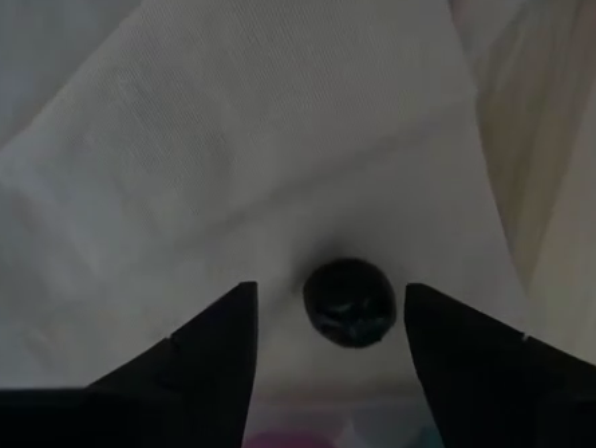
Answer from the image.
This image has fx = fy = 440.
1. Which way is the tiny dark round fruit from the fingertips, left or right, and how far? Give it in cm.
0.4 right
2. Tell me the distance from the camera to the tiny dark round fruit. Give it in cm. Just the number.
11.0
